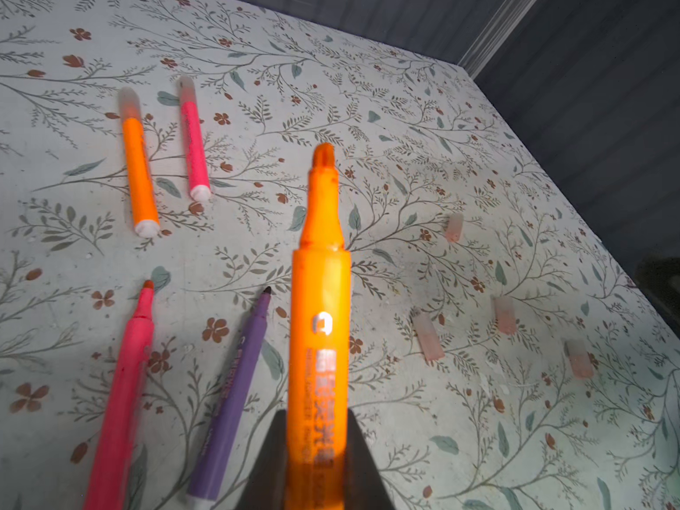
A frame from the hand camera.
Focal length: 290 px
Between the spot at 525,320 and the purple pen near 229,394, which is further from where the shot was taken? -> The spot at 525,320.
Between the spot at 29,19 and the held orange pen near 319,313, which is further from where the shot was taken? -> The spot at 29,19.
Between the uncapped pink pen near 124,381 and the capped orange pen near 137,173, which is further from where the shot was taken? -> The capped orange pen.
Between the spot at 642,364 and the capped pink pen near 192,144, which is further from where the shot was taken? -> The spot at 642,364.
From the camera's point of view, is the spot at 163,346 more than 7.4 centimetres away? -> Yes.
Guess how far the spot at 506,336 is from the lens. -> The camera is 32.0 centimetres from the spot at 506,336.
